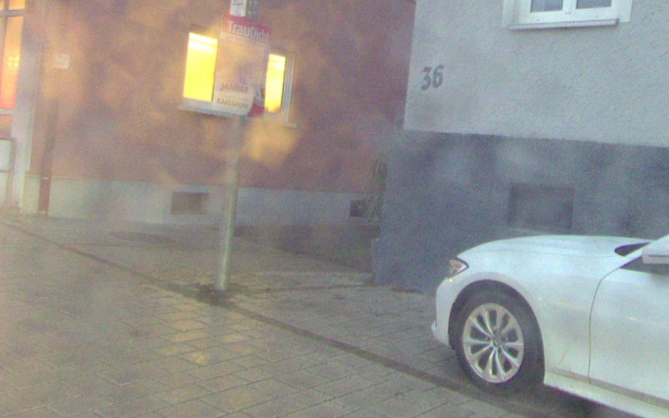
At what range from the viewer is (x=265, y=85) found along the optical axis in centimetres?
678

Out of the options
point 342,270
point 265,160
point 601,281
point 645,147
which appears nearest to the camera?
point 601,281

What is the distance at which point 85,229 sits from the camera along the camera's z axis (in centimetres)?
1079

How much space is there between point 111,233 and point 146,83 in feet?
7.48

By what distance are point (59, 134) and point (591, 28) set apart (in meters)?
7.53

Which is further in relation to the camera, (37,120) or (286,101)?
(286,101)

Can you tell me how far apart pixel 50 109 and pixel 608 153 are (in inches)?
302

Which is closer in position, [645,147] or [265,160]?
[645,147]

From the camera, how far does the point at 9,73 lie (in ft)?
34.3

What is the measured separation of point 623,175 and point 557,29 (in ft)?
5.13

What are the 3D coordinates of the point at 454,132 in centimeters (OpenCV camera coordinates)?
(127, -78, 738)

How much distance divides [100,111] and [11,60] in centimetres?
136

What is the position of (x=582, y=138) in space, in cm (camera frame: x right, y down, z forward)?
(227, -62, 623)

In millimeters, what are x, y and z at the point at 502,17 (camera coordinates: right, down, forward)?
(1706, -1872, 6973)

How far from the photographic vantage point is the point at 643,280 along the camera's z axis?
3.65 meters

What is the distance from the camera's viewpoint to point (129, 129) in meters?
11.3

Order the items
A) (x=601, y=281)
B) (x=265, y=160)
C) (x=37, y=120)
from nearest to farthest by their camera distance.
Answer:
(x=601, y=281) < (x=37, y=120) < (x=265, y=160)

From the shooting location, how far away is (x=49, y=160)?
10.4 metres

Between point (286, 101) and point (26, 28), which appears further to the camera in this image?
point (286, 101)

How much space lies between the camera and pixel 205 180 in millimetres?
12389

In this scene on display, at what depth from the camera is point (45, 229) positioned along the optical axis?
9.80 metres

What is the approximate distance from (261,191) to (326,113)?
2118 mm

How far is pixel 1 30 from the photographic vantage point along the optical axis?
510 inches
